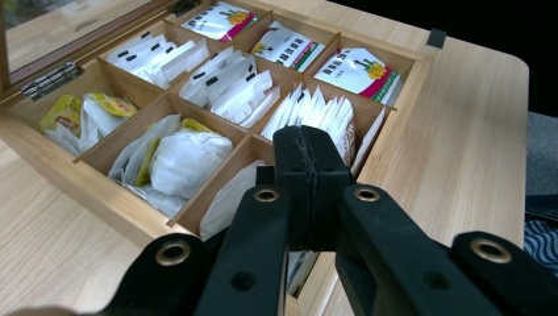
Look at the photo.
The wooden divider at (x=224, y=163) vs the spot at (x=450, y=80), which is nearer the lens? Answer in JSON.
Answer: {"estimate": "wooden divider at (x=224, y=163)"}
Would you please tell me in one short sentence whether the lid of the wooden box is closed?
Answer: No, the lid of the wooden box is open.
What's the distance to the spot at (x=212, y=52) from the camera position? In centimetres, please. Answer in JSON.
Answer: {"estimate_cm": 23.7}
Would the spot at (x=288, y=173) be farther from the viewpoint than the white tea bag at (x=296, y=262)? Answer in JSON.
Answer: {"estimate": false}
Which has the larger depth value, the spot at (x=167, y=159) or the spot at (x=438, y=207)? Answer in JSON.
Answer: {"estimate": "spot at (x=438, y=207)"}
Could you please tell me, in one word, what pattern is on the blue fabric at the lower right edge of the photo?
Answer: Striped
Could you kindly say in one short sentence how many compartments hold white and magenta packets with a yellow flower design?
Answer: Three compartments hold those packets.
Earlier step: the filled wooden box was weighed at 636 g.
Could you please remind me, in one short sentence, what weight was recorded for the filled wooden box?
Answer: The filled wooden box weighed 636 g.
